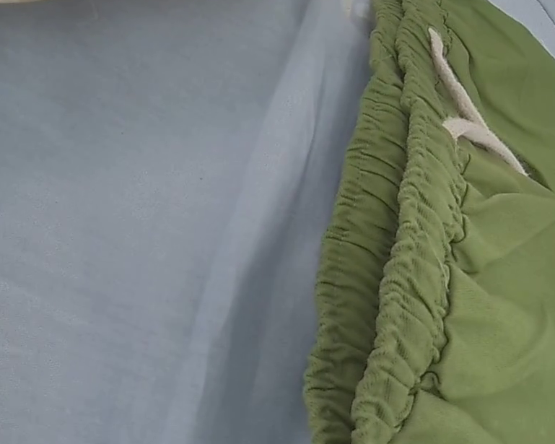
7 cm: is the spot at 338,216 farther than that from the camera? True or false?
True.
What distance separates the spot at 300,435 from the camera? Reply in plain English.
Maybe 10 cm.
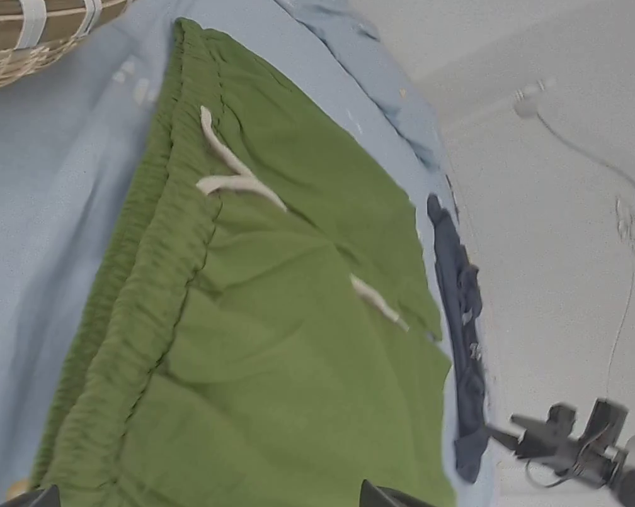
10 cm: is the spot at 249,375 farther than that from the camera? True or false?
True.
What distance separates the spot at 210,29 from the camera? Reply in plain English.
Maybe 27 cm.
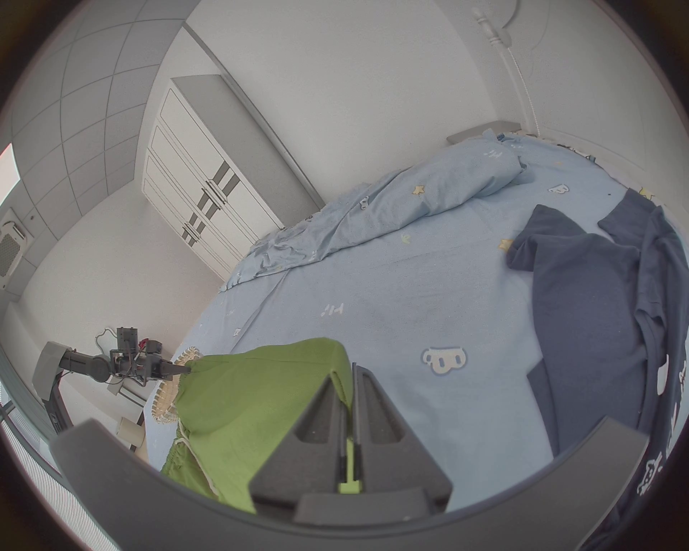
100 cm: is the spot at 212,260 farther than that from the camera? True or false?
True.
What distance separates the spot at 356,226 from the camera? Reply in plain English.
Maybe 52 cm.
